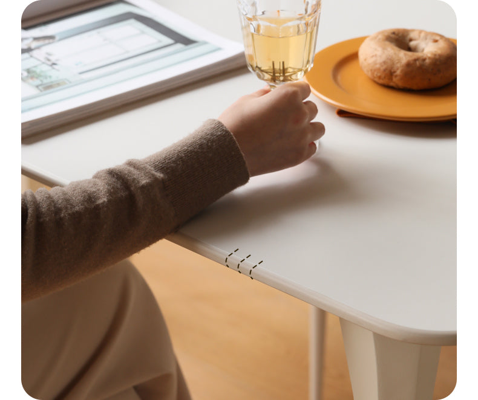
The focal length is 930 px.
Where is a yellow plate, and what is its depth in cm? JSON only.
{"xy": [373, 95], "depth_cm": 112.0}
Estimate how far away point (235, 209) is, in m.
0.950
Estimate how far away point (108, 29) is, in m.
1.305
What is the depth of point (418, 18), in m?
1.320
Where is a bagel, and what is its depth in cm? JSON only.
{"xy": [408, 59], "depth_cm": 108.7}
